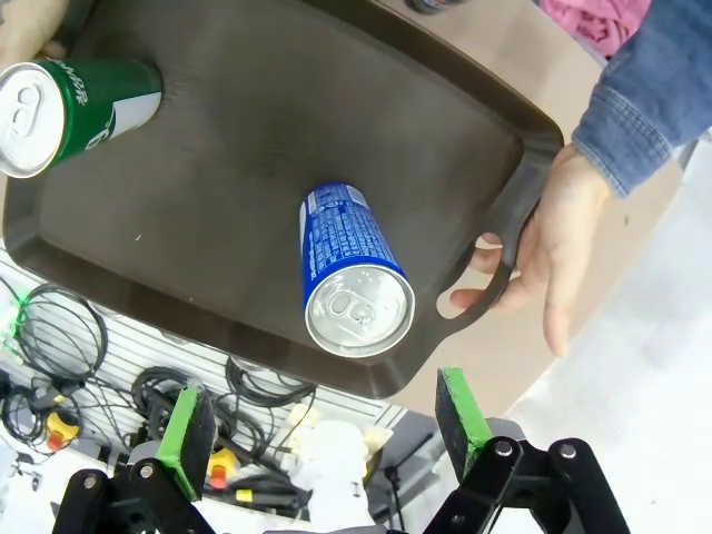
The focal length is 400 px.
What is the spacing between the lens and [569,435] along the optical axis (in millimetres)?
1467

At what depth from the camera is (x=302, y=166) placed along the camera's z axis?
0.912 feet

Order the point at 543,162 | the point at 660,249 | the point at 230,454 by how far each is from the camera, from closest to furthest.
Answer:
1. the point at 543,162
2. the point at 230,454
3. the point at 660,249

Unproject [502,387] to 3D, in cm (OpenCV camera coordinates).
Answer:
(25.3, 19.0, 66.4)

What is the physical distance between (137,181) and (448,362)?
507 millimetres

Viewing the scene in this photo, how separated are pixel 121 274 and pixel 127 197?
2.65 inches

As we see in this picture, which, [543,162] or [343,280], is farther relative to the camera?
[543,162]

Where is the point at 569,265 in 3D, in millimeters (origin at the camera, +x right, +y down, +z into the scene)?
(133, -9, 232)

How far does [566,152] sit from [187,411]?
0.275 meters

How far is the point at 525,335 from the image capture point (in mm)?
610

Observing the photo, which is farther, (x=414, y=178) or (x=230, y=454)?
(x=230, y=454)

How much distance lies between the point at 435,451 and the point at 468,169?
2.130 m

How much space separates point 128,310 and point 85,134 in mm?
181

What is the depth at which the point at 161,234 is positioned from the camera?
0.285 m

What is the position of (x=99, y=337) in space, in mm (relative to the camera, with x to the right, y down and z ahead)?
(-510, 115, 681)

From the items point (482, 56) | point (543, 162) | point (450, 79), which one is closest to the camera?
point (450, 79)

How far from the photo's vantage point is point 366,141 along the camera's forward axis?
0.904ft

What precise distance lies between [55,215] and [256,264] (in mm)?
178

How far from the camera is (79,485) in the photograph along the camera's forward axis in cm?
7.6

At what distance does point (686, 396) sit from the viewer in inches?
41.24

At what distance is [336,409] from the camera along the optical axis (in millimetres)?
820

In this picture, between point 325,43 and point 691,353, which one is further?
point 691,353

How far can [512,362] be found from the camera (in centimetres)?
63.6
